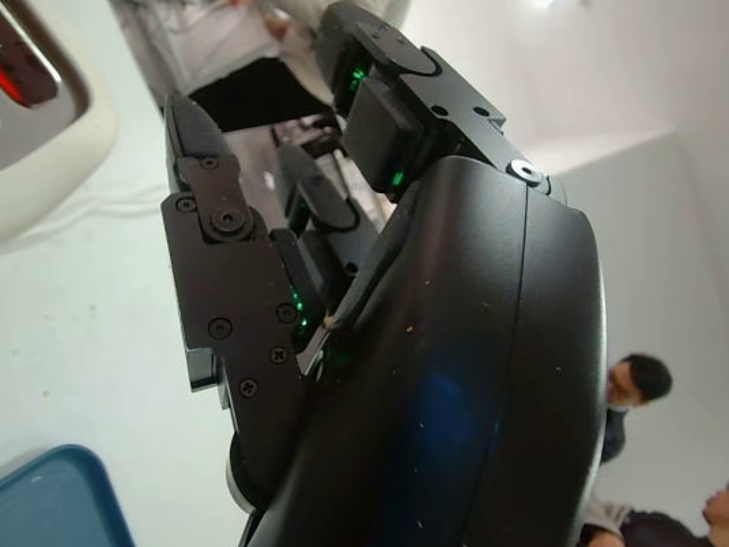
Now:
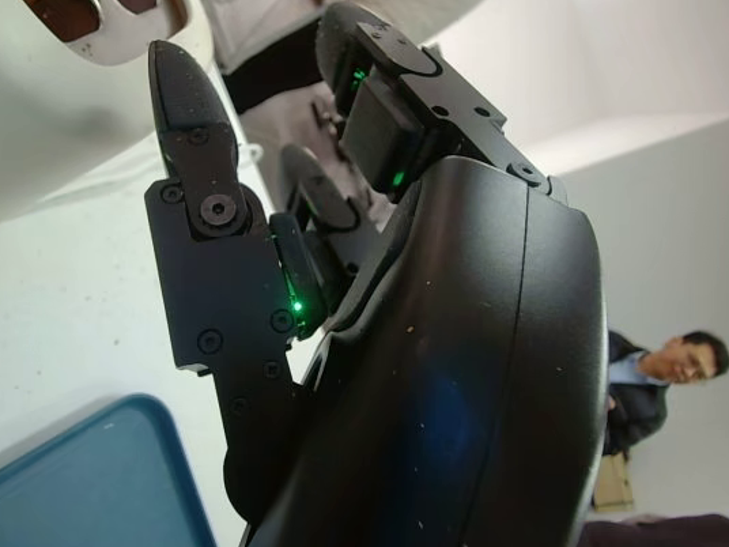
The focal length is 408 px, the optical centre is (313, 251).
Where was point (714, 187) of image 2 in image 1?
[649, 199]
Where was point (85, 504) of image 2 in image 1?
out of view
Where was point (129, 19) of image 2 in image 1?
[25, 115]
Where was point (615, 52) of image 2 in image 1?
[552, 77]
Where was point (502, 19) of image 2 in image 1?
[448, 48]
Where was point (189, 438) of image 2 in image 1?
[126, 483]
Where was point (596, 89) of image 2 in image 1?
[537, 111]
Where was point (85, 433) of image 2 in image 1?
[11, 487]
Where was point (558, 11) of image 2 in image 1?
[499, 40]
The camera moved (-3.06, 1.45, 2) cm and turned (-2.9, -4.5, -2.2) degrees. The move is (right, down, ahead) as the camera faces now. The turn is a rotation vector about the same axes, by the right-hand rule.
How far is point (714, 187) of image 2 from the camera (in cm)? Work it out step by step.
Same point in image 1: (649, 199)
Lens distortion: too large to triangulate
Depth by eye ≈ 254.7 cm
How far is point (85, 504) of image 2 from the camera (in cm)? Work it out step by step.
Same point in image 1: out of view, so can't triangulate
Depth by eye ≈ 22.3 cm
